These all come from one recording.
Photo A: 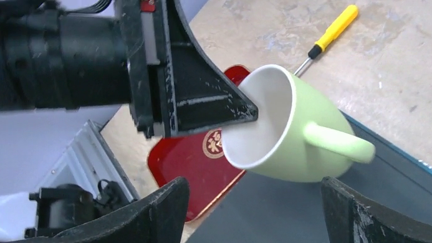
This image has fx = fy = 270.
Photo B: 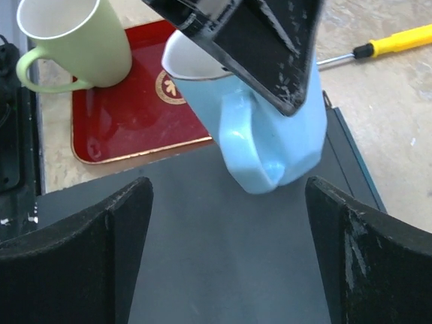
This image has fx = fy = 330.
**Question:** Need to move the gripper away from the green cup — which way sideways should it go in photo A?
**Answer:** left

